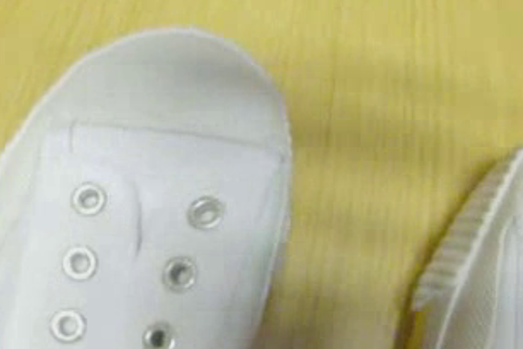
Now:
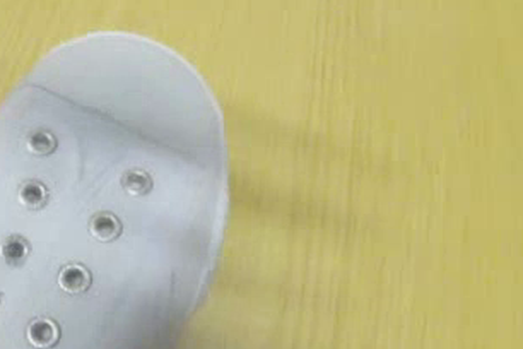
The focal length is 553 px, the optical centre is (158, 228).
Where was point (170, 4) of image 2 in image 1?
out of view
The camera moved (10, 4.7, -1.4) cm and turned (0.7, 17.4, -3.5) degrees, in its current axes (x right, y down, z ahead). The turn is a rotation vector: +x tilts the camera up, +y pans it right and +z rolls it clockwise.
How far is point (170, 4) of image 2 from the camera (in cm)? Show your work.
Match in image 1: out of view, so can't triangulate
Depth ≈ 22.3 cm
